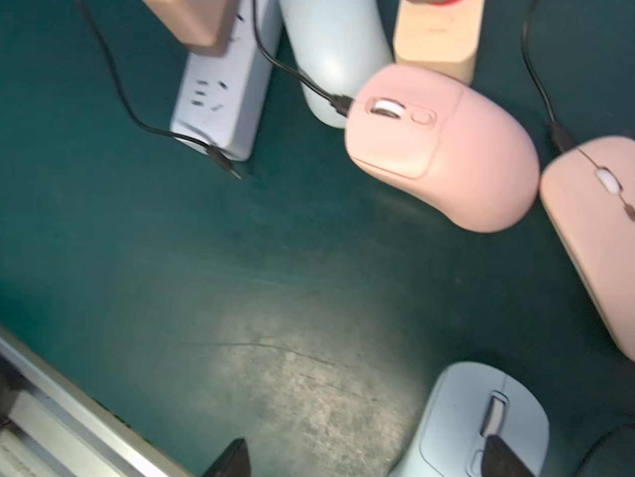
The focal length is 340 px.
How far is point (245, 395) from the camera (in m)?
0.219
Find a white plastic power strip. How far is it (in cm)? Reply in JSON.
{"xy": [222, 91], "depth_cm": 21.6}
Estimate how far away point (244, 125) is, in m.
0.220
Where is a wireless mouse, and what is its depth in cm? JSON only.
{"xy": [627, 221], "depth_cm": 16.9}
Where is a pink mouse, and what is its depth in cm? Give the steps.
Pixel: (430, 137)
Opposite edges: (357, 95), (534, 197)
Size in the image = √((534 - 357)² + (197 - 95)²) = 204 px
True size ≈ 11.2 cm
Distance from the camera = focal length × true size / size in the image = 340 × 11.2 / 204 = 18.7 cm
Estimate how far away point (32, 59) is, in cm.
28.3
